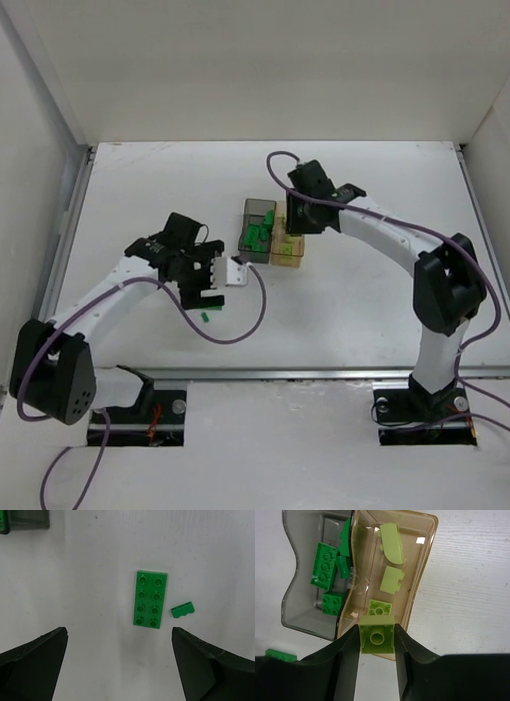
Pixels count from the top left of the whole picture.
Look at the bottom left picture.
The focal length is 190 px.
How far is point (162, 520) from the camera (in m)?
0.181
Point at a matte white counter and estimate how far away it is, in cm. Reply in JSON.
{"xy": [90, 565], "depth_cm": 21.6}
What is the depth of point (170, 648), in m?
0.232
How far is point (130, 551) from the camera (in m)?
0.199
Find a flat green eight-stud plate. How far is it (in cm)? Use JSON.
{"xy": [152, 599], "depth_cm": 20.5}
